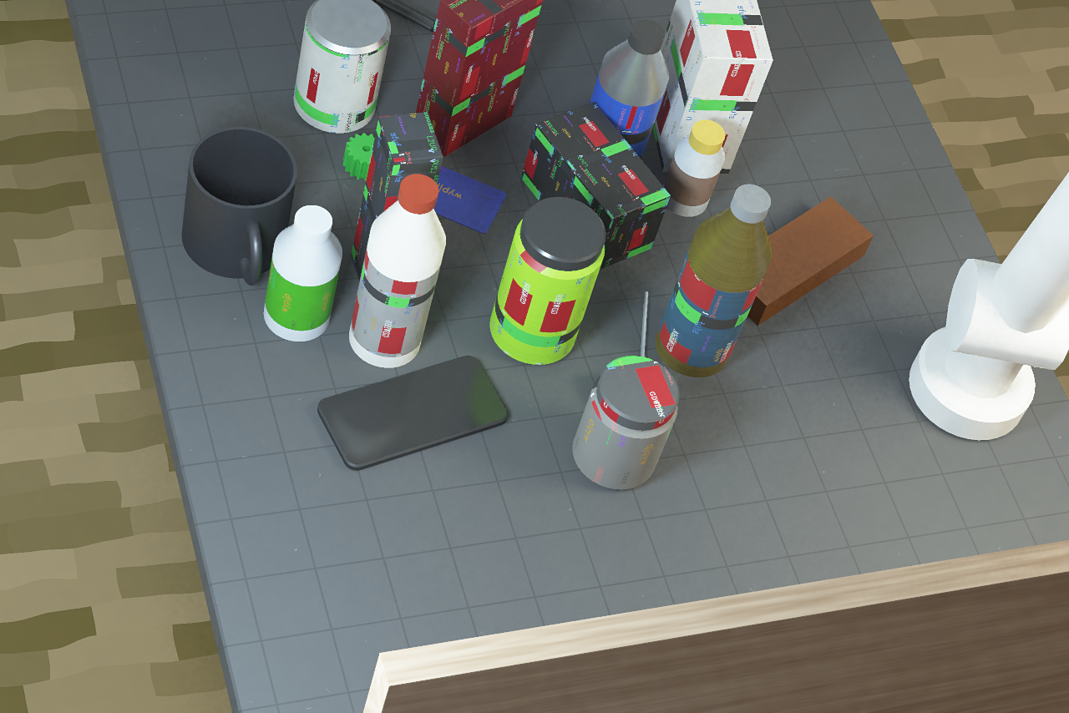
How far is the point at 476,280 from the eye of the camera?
1988 mm

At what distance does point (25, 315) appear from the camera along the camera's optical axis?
271.9cm

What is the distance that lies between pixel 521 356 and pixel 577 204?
145 millimetres

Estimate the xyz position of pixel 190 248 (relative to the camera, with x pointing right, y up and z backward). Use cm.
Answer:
(-28.9, 9.1, -193.4)

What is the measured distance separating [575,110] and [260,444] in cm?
42.6

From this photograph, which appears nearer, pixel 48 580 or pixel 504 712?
pixel 504 712

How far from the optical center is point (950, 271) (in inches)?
82.66

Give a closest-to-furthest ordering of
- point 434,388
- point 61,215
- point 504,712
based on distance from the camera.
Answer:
1. point 504,712
2. point 434,388
3. point 61,215

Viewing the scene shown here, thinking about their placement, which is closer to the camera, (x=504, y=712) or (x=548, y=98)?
(x=504, y=712)

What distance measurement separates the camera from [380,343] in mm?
1888

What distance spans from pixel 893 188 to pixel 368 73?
1.672 feet

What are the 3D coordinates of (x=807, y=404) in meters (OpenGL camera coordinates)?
(0.234, -0.041, -1.976)

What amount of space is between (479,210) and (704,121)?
8.40 inches

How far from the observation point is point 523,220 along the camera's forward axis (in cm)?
185.1

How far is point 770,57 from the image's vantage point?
200.0 centimetres

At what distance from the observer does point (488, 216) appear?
6.668ft

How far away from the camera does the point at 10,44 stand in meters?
2.966
